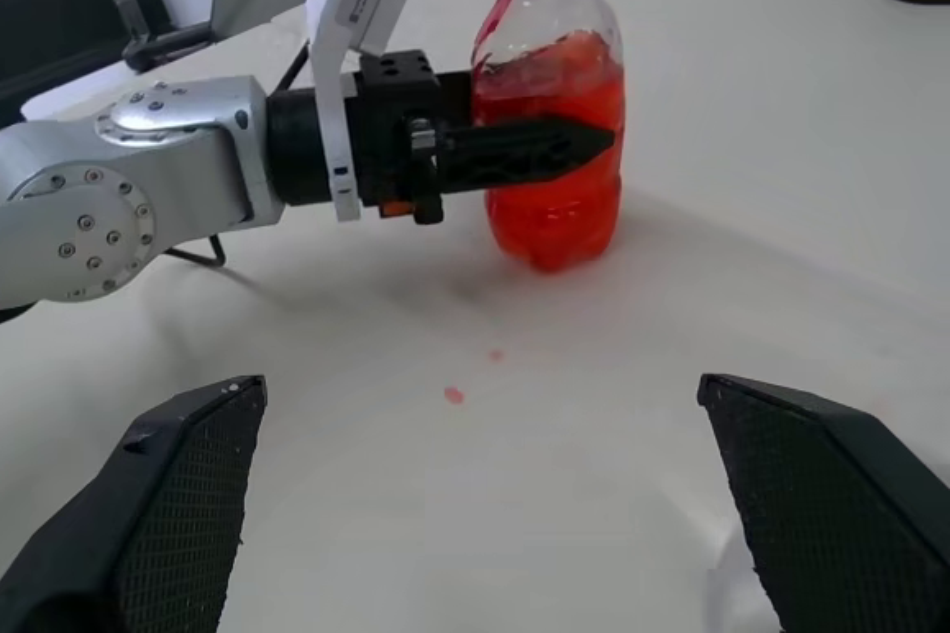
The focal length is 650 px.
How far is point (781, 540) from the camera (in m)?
0.083
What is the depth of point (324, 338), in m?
0.320
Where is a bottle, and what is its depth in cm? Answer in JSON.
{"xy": [547, 53], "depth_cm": 25.3}
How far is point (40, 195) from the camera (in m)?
0.230
